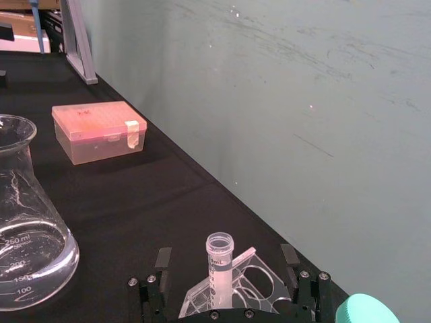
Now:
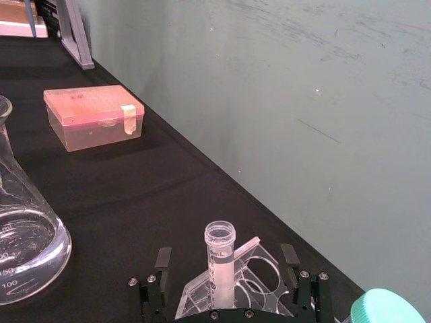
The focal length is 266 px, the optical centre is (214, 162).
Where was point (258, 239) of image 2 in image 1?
[254, 250]
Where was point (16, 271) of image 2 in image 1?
[30, 278]
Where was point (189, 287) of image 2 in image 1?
[191, 293]
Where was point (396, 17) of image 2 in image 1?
[383, 41]
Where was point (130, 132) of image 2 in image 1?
[132, 146]
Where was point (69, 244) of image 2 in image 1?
[77, 254]
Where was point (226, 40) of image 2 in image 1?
[224, 57]
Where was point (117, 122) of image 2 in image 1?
[121, 137]
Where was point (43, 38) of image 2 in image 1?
[49, 53]
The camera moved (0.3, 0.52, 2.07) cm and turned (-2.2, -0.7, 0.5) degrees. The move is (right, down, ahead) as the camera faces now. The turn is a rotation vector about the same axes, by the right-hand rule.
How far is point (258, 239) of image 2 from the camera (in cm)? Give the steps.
Match in image 1: (254, 250)
Lens distortion: small
With the camera's turn undone = (254, 250) rotated by (2.2, 0.7, -0.5) degrees = (258, 239)
Shift in x = 258 - 258 = 0 px, too small to triangulate
Estimated depth ≈ 21.8 cm
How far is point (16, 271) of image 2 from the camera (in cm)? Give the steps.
Match in image 1: (30, 278)
Lens distortion: small
With the camera's turn undone = (30, 278) rotated by (2.2, 0.7, -0.5) degrees = (39, 267)
Shift in x = 39 - 16 = 23 px
Pixels from centre = 39 - 214 = -175 px
Depth = (focal length × move right - pixels from centre × move ahead) / shift = (266 × 0.3 - (-175) × 2.07) / 23 = (79.8 - (-362.25)) / 23 = 442.05 / 23 = 19.2 cm
